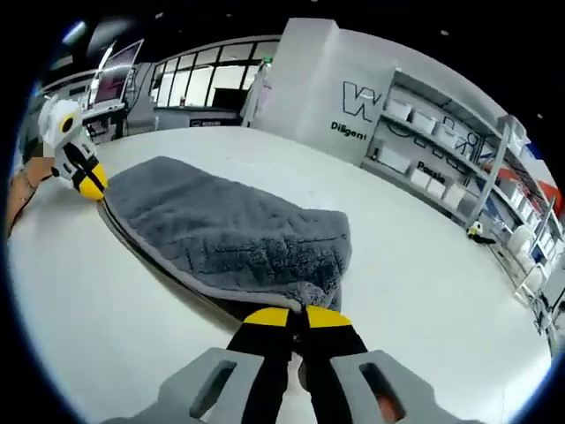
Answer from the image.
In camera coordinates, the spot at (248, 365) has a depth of 52 millimeters.
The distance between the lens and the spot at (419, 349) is 140 millimeters.
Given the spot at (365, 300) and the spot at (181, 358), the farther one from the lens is the spot at (365, 300).
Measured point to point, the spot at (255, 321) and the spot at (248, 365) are 29 millimeters apart.
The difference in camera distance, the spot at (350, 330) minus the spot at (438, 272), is -222 millimeters.
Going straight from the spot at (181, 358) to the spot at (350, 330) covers 142 millimeters.
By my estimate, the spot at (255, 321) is 81 millimeters from the camera.
